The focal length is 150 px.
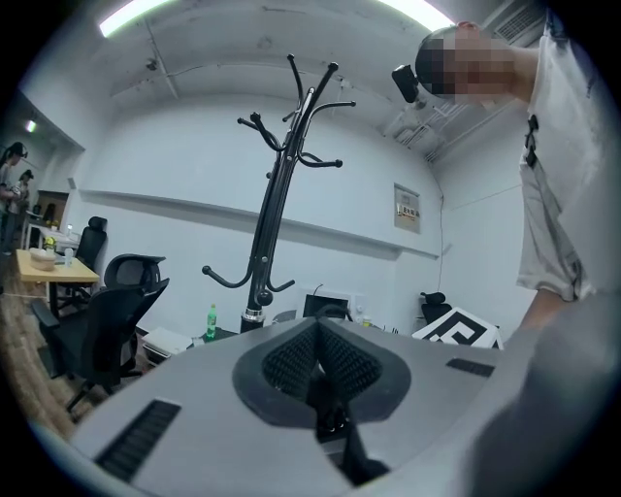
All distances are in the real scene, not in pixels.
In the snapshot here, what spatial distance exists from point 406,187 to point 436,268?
43.18 inches

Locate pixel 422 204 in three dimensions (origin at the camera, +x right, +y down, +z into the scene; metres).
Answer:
(1.413, -0.549, 1.599)

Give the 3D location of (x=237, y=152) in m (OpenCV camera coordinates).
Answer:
(-0.728, -0.902, 1.172)

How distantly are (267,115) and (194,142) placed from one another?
84.8 cm

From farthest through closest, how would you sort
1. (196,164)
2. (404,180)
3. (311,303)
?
(404,180) → (196,164) → (311,303)

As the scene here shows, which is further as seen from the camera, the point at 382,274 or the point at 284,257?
the point at 382,274

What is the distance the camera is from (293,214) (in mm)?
1209

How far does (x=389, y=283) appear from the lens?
58.63 inches

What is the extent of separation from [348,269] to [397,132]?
202.7 cm

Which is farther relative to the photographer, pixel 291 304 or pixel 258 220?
pixel 291 304

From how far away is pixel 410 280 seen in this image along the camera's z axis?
4.884 ft

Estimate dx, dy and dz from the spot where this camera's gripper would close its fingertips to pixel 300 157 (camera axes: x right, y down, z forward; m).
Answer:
(-0.040, -0.278, 0.225)

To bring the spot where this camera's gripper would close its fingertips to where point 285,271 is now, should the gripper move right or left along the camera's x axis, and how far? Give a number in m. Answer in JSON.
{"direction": "left", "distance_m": 0.249}

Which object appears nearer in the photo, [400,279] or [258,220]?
[258,220]

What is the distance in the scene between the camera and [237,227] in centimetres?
122.8

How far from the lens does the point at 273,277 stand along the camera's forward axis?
1234 millimetres

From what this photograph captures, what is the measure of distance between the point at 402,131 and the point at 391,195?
1.083m

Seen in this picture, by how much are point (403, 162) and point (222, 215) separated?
2.243 meters

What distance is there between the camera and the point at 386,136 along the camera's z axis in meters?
1.633

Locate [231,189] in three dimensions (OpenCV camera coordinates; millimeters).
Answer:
(-708, -495, 1127)

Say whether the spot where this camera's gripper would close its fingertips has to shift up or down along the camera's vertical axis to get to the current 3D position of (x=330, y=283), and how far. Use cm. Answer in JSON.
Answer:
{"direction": "down", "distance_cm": 29.5}

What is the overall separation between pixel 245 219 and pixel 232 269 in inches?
18.06

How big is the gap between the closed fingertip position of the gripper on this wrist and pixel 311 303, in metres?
0.812

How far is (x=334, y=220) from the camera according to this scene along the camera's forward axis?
4.204ft

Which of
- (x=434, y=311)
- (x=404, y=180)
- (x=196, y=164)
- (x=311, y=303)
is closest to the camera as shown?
(x=311, y=303)

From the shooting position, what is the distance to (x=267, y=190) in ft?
1.052

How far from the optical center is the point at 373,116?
1463 millimetres
